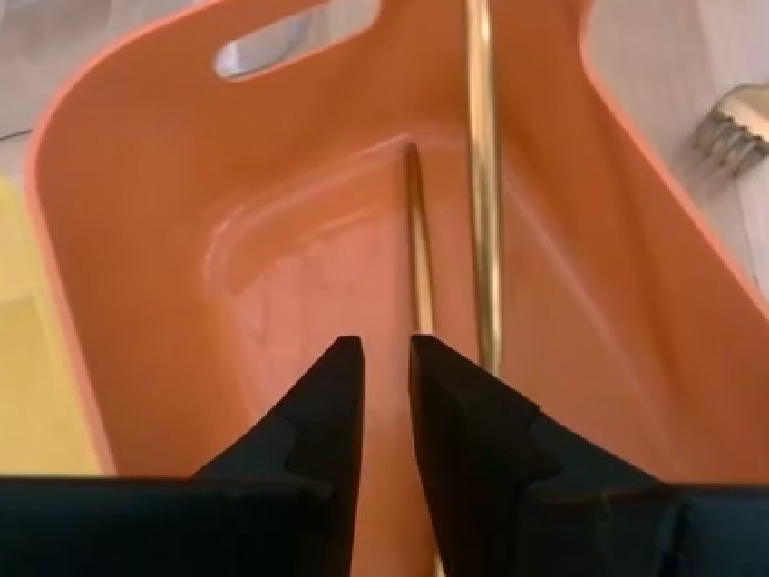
> quick check: the slim gold utensil at (748, 126) left or right of the tool tip
Answer in a sentence.
To line up with the slim gold utensil at (748, 126), the gripper must shift right.
> In image space from the wrist cam, does the gripper go up or down toward the thin gold utensil handle at (481, 117)? Answer in a sentence.
In this camera frame, the fingers aim at the thin gold utensil handle at (481, 117) once they move up.
> Lateral offset, tool tip to the thin gold utensil handle at (481, 117)? Give it in cm. Answer in a sentence.
The lateral move that lines the hand up with the thin gold utensil handle at (481, 117) is 2.4 cm to the right.
> how far forward along the tool axis is the thin gold utensil handle at (481, 117) relative to the finger tips
Give it in cm. Answer in a sentence.
Projected onto the approach axis, the distance from the fingertips to the thin gold utensil handle at (481, 117) comes to 3.9 cm.
